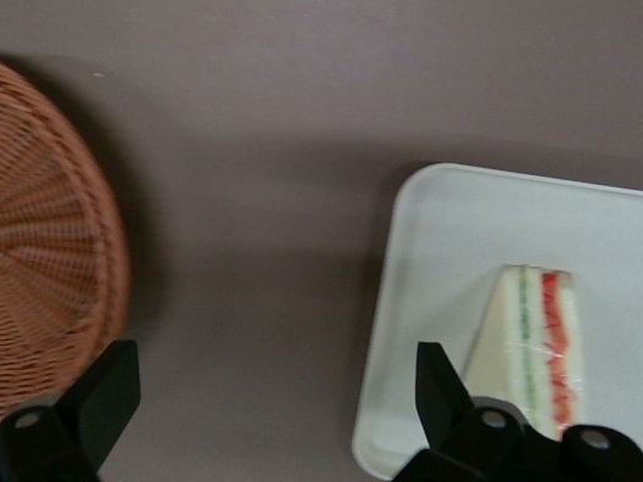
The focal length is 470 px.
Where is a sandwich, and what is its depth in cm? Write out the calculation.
Location: (532, 342)
Edges: (480, 326), (582, 364)
Apparent size = sqrt((582 - 480)**2 + (364 - 326)**2) = 109 px
Actual size ~ 7.2 cm
Distance = focal length * actual size / apparent size = 470 * 7.2 / 109 = 31.0 cm
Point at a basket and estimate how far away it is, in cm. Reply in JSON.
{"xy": [9, 251], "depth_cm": 36.3}
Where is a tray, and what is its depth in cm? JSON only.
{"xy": [508, 227], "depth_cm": 34.0}
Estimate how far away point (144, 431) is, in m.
0.407
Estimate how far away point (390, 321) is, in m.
0.364
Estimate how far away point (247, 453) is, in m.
0.404
